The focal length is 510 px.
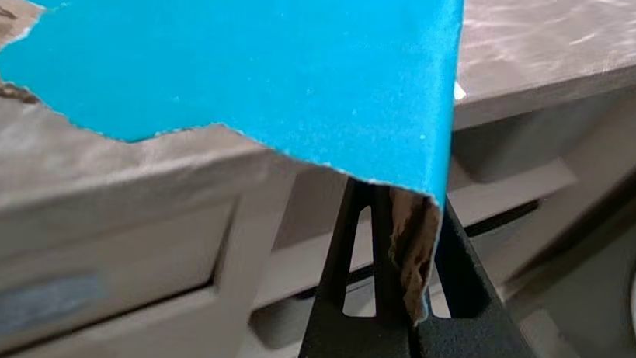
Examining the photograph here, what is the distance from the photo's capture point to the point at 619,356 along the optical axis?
1.008m

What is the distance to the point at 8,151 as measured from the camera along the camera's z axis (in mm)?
289

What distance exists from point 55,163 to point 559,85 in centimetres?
41.9

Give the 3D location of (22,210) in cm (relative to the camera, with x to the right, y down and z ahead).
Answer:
(-15.4, 1.7, 27.3)

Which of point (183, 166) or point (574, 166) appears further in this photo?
point (574, 166)

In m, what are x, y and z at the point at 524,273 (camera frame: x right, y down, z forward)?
(0.508, 0.231, 1.213)

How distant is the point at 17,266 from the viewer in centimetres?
32.3

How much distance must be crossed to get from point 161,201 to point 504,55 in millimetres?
339

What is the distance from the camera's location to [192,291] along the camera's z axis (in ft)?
1.651

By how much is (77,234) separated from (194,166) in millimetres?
81

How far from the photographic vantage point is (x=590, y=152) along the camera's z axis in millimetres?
959

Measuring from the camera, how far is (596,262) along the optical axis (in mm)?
1023

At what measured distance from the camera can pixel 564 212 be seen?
41.41 inches

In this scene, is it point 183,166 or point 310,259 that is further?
point 310,259

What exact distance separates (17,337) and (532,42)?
0.529 m

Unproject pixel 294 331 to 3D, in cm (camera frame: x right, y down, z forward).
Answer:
(-3.8, 25.5, 85.4)

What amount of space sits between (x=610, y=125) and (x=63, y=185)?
0.932 m

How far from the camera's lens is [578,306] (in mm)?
1082

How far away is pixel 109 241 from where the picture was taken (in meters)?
0.350

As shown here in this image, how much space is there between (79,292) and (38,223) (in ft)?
0.412
